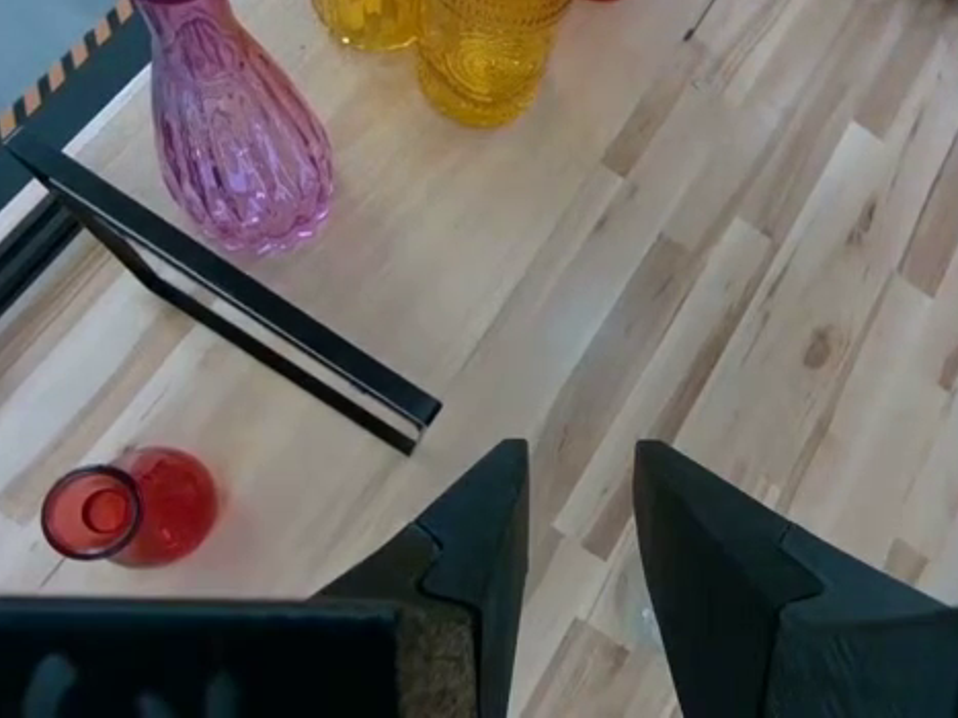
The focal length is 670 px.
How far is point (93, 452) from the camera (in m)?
0.40
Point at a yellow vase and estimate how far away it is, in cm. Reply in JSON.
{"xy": [491, 19], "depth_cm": 25.7}
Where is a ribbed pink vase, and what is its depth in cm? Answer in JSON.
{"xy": [241, 132], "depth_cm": 23.4}
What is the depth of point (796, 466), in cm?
48.7
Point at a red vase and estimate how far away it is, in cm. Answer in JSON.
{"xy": [130, 505], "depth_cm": 31.1}
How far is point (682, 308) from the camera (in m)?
0.50
